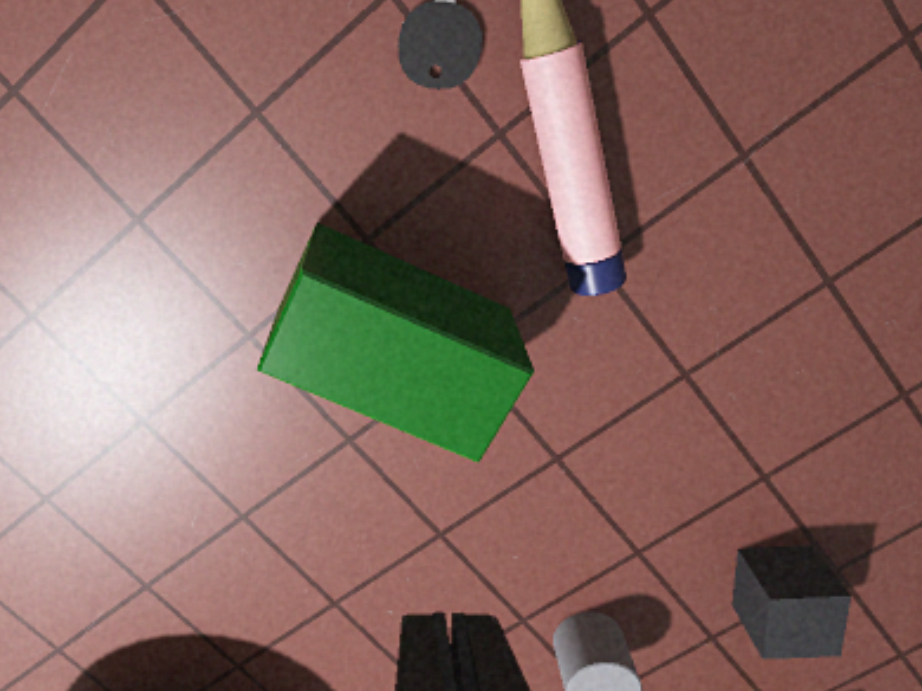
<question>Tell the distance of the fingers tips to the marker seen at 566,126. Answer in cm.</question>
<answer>16.1</answer>
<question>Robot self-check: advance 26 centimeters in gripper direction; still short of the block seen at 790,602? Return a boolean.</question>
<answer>False</answer>
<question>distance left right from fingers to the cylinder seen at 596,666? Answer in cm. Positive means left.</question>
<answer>-7.8</answer>
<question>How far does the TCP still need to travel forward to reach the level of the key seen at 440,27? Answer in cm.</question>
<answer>15.8</answer>
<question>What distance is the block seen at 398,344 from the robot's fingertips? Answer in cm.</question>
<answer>10.9</answer>
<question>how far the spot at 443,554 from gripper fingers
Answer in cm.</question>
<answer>19.9</answer>
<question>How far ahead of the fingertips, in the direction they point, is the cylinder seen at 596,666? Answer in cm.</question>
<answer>13.2</answer>
